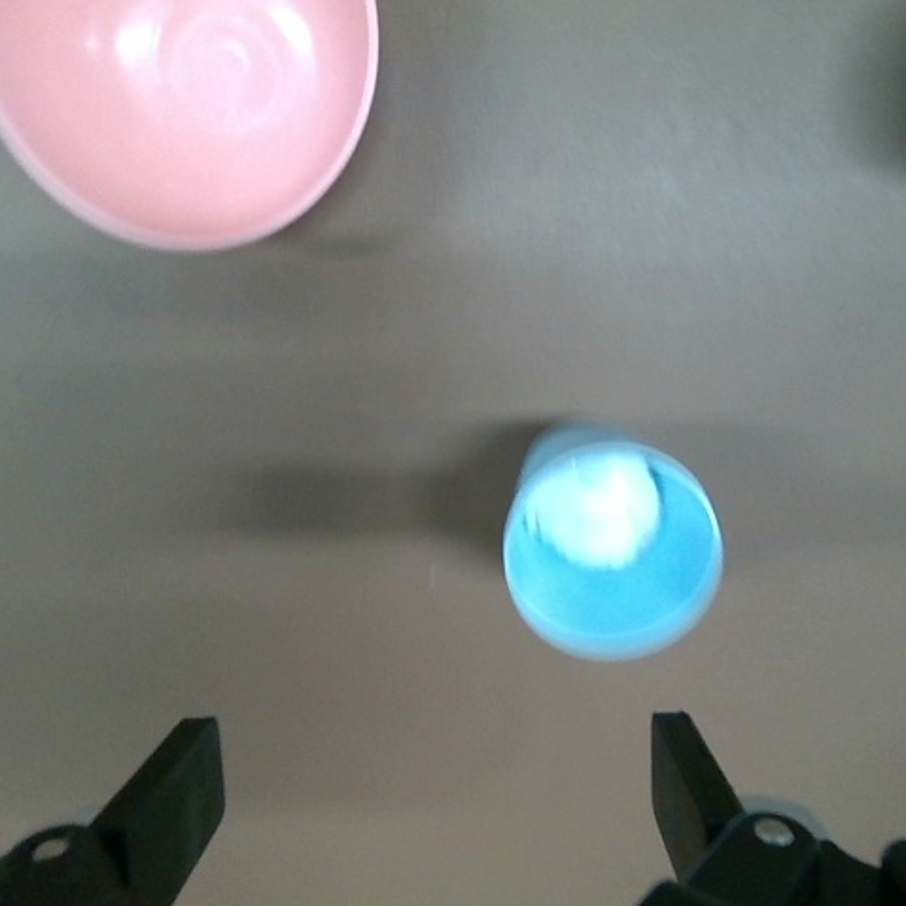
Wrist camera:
Prompt: The gripper needs to line up with the pink bowl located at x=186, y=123; what side-to-side move does that take? I need it in cm. Just the number. Count right as positive.
Response: -10.6

Prompt: To point my fingers straight at the pink bowl, up or down in my image?
Response: up

Prompt: Quick check: fingertips to the pink bowl, along the approach axis, how far? I need it in cm. Just the number.
Response: 14.4

